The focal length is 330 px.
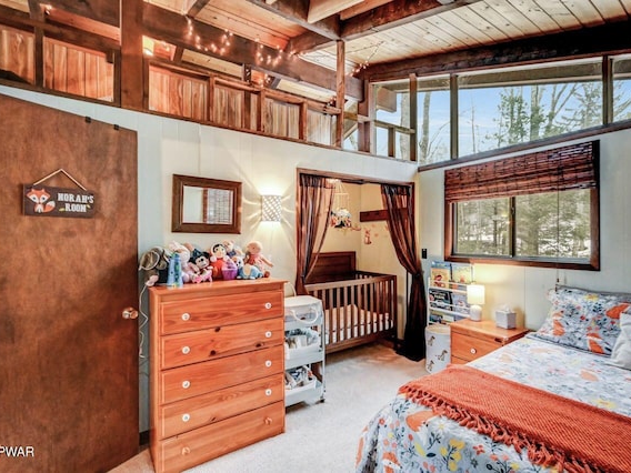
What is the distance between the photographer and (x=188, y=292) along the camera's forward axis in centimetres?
213

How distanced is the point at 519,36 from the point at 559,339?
9.62 ft

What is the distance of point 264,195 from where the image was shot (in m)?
3.07

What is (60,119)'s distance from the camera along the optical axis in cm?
194

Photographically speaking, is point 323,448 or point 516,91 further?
point 516,91

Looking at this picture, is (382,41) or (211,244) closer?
(211,244)

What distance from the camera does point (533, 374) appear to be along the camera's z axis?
2180mm

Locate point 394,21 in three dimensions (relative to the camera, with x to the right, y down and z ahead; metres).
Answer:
(0.71, -1.93, 3.01)

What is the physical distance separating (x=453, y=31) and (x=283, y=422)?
3994 mm

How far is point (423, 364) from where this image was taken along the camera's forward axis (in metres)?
3.94

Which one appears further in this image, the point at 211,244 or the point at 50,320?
the point at 211,244

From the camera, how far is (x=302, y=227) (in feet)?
11.0

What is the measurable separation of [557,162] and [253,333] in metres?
3.19

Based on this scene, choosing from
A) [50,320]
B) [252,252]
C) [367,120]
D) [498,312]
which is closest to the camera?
[50,320]

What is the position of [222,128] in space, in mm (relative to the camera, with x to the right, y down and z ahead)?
(-801, -929, 2842)

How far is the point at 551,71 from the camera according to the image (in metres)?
3.44

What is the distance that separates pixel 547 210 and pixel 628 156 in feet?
2.46

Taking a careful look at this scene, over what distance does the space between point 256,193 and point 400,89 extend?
2815mm

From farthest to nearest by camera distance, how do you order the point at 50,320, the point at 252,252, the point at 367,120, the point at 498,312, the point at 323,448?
the point at 367,120 > the point at 498,312 > the point at 252,252 > the point at 323,448 > the point at 50,320

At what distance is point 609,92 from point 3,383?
16.2ft

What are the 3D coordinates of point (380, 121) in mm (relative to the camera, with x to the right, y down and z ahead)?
(808, -1441, 4201)

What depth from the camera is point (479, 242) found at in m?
3.95

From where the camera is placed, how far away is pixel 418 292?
14.1ft
